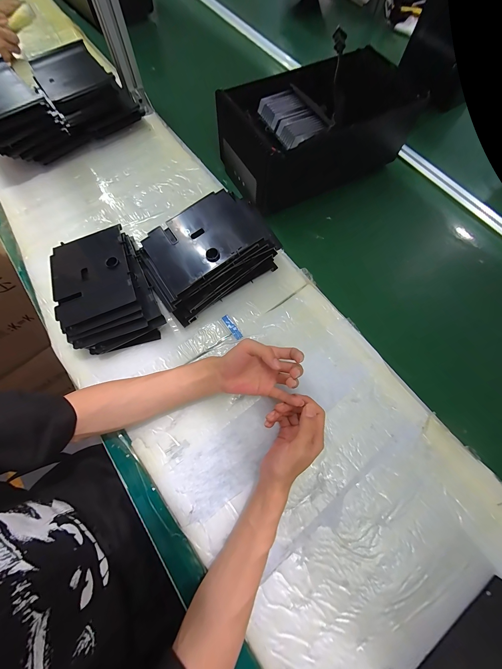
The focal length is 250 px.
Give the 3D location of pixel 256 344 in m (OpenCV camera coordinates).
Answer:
(0.008, 0.014, 0.336)

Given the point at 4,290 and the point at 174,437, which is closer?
the point at 174,437

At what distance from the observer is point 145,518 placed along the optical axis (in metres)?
0.35

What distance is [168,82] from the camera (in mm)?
875

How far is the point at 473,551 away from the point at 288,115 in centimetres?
73.7

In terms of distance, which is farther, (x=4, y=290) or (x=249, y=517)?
(x=4, y=290)

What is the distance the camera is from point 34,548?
236 mm

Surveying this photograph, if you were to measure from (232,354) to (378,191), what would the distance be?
1.876 ft

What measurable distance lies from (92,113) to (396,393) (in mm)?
811

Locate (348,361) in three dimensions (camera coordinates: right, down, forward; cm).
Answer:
(16.2, 4.5, 41.2)

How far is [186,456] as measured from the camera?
36.8cm

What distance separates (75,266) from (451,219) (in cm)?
81.2

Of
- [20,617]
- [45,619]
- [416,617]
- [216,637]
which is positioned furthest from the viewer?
[416,617]

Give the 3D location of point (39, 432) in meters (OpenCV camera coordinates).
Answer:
(-0.245, 0.114, 0.288)

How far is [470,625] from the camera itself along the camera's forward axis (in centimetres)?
29.4

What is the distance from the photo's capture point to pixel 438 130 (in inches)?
29.46

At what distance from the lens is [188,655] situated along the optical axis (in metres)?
0.26

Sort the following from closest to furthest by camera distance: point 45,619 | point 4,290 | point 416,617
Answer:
1. point 45,619
2. point 416,617
3. point 4,290

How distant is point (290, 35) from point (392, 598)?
1.63m

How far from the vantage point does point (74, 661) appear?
198 mm

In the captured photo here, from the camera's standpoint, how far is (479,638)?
28.1cm

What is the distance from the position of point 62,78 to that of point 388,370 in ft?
2.90

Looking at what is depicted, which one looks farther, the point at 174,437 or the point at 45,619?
the point at 174,437
